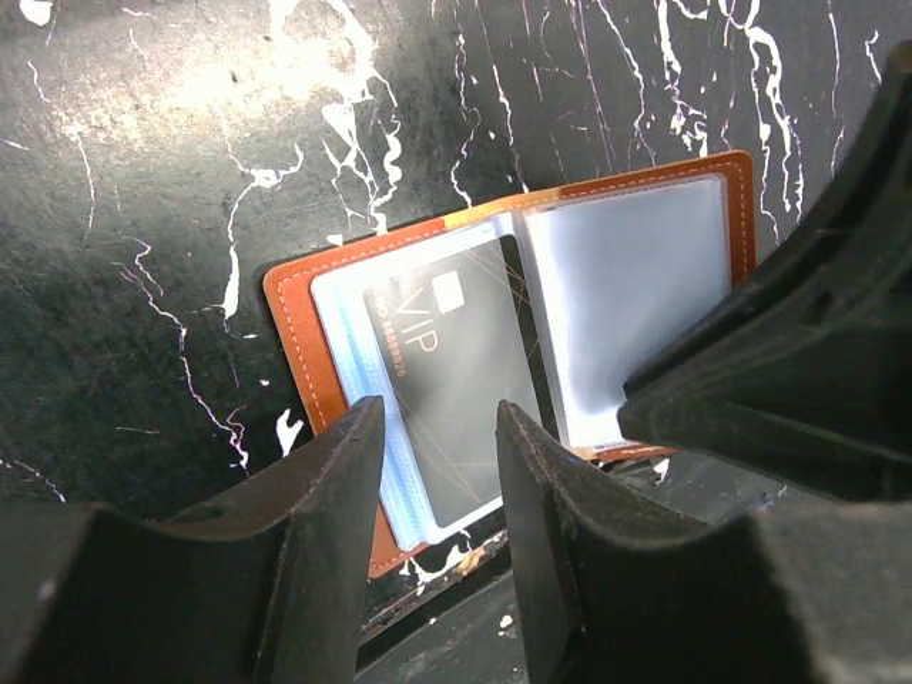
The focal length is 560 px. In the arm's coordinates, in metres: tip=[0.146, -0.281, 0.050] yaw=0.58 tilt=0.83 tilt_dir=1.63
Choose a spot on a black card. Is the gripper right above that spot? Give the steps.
Black card: at (456, 386)
Going straight down, the gripper lands at: (403, 395)
Gap right in the picture ≈ 0.019 m
Gap up in the picture ≈ 0.001 m
Picture right, in the arm's axes = (cos(yaw), sin(yaw)) = (cos(0.58), sin(0.58)) = (0.836, 0.548)
Picture up, in the arm's axes = (-sin(yaw), cos(yaw)) = (-0.548, 0.836)
Move = gap right × picture right + gap up × picture up = 0.019 × (0.836, 0.548) + 0.001 × (-0.548, 0.836) = (0.015, 0.011) m
New position = tip + move = (0.146, -0.281) + (0.015, 0.011) = (0.161, -0.270) m
Length of the move = √(0.015² + 0.011²) = 0.019 m
Lined up (within 0.02 m)? 0.019 < 0.02, so yes
